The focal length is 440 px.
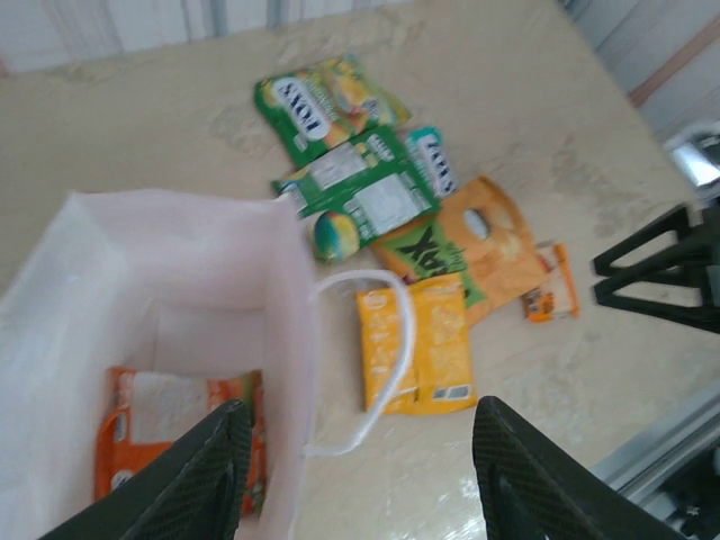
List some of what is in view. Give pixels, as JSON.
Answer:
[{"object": "orange packet", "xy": [169, 433]}]

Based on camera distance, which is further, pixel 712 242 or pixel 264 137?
pixel 264 137

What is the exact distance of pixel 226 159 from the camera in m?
0.537

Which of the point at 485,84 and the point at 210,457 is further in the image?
the point at 485,84

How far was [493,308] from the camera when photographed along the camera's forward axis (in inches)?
20.90

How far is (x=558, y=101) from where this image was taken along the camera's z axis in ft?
2.265

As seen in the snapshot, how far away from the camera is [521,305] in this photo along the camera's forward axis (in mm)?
553

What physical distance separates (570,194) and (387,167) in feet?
0.965

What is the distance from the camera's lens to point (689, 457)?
531mm

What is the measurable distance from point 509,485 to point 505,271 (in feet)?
1.535

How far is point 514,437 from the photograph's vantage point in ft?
0.246

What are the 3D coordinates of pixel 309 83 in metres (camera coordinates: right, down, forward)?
(-0.059, -0.236, 0.563)

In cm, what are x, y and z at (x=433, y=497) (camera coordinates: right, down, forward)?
(8.2, 24.1, 45.6)

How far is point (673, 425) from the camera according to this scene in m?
0.543

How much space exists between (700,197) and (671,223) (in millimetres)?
487

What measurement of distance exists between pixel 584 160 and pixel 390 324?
432 mm

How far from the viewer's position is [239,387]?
42.0cm
